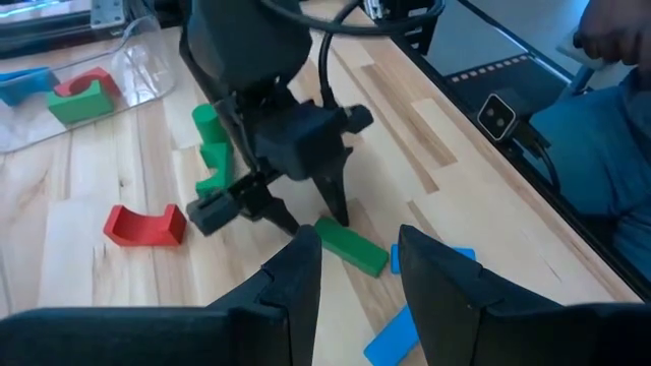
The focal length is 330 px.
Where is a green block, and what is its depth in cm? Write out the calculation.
Position in the image: (344, 243)
Endpoints: (314, 225), (383, 266)
Apparent size = √((383 - 314)² + (266 - 225)²) = 80 px
True size ≈ 7.5 cm
Depth = focal length · true size / apparent size = 330 · 7.5 / 80 = 30.9 cm
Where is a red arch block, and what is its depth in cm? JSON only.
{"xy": [136, 230], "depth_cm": 31.5}
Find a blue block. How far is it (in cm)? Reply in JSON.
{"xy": [394, 342], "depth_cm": 25.6}
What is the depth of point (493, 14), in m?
2.133
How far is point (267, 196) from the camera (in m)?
0.268
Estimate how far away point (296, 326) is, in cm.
6.5
